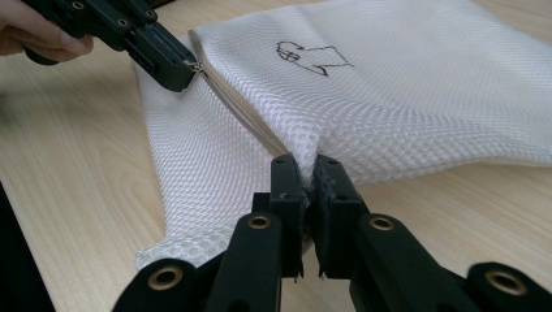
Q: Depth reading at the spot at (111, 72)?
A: 29.6 cm
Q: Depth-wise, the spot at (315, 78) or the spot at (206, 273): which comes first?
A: the spot at (206, 273)
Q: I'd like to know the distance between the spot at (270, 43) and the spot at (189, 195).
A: 17.1 cm
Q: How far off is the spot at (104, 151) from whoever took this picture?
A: 22.6 cm
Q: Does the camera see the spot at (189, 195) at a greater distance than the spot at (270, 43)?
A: no
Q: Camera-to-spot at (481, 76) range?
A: 24.2 cm
